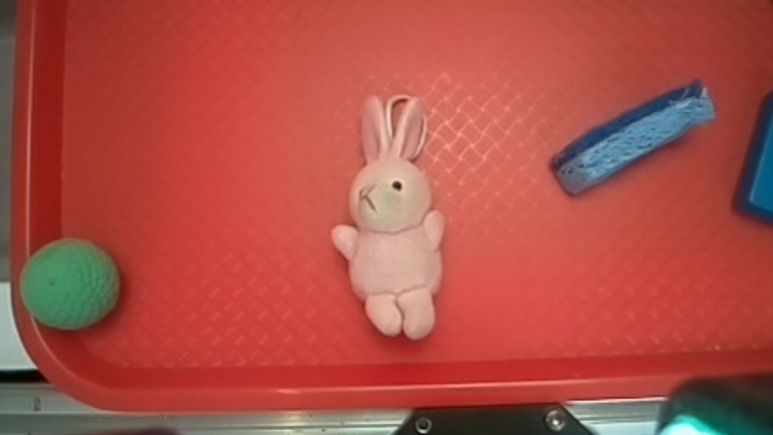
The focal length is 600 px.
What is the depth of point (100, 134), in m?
0.28
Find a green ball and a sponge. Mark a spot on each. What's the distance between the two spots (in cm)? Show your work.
Green ball: at (69, 282), depth ~ 25.1 cm
Sponge: at (631, 139), depth ~ 26.2 cm
Gap across the image ~ 25.3 cm
Depth gap = 26.2 - 25.1 = 1.1 cm
Straight-line distance = sqrt(gap across the image**2 + depth gap**2) = sqrt(25.3**2 + 1.1**2) = 25.3 cm
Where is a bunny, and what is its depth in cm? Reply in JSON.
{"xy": [392, 228], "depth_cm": 25.4}
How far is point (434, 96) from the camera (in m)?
0.28
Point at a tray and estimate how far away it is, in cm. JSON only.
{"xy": [76, 85], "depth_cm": 28.2}
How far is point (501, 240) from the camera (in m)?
0.28
